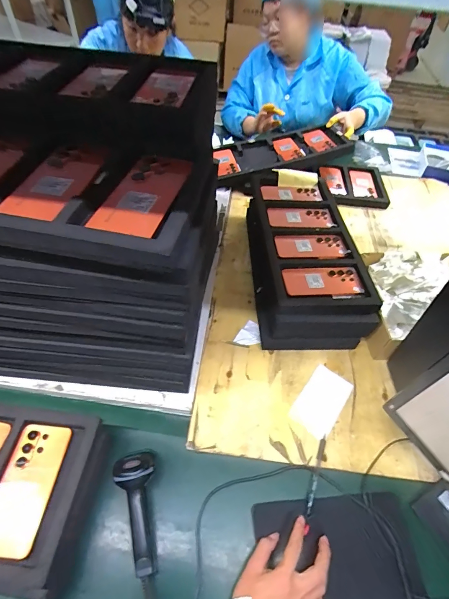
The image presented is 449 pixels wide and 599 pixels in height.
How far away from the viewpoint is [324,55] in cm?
121.8

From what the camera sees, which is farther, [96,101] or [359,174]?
[359,174]

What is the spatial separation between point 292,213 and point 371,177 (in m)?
0.496

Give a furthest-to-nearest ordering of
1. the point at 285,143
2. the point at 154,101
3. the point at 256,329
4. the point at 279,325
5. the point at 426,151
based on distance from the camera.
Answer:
1. the point at 426,151
2. the point at 285,143
3. the point at 256,329
4. the point at 279,325
5. the point at 154,101

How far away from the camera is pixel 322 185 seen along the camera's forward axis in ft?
3.140

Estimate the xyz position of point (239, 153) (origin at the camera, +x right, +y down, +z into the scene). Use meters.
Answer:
(0.052, -0.515, 1.161)

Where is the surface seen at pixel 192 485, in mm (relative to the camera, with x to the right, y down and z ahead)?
(-55, 326, 576)

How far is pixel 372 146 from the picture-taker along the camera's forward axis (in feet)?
4.533

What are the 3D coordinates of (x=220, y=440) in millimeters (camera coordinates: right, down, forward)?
(-7, 264, 615)

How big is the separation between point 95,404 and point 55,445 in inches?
4.73

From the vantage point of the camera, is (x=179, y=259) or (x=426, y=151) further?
(x=426, y=151)

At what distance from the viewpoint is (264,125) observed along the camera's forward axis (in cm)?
123.7

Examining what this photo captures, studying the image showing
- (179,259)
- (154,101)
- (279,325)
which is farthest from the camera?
(279,325)

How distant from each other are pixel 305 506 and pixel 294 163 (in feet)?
3.107

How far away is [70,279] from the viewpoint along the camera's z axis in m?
0.401

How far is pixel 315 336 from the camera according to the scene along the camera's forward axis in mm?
716

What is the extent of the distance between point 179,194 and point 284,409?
46.0cm

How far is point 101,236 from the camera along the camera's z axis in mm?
338

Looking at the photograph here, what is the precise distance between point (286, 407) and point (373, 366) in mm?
230

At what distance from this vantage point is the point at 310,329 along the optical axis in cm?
69.5

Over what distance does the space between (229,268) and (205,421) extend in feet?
1.399

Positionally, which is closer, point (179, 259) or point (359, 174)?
point (179, 259)

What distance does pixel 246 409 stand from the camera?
65.1cm
